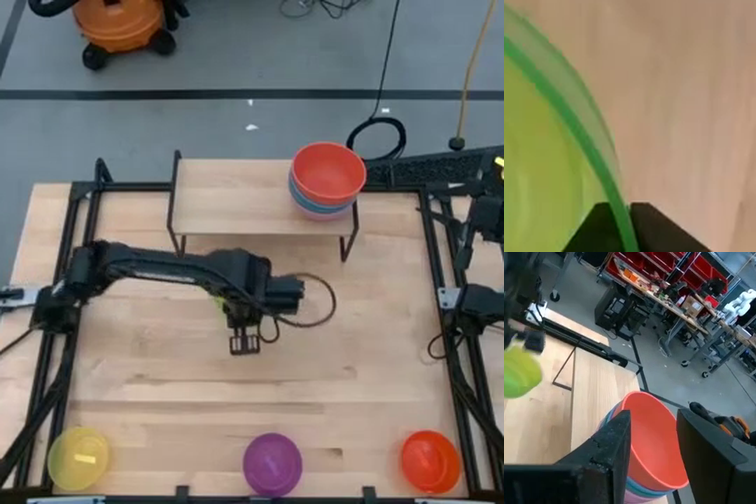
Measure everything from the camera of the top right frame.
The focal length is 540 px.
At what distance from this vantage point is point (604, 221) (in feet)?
0.300

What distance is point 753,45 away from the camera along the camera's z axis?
216mm

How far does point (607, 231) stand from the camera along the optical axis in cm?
8.7

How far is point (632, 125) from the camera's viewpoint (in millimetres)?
223

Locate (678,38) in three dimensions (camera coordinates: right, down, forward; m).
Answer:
(0.018, -0.034, 0.213)

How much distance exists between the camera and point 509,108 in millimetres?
131

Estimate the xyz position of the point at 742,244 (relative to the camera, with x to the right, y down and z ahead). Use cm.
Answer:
(4.9, 5.3, 24.2)

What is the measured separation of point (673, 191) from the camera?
0.233 metres

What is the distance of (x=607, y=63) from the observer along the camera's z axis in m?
0.215

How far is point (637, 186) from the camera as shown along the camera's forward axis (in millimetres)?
231

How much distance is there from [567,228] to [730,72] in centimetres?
10.9

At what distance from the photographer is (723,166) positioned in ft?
0.756

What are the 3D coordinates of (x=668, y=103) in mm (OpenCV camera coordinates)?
(15, -9, 221)
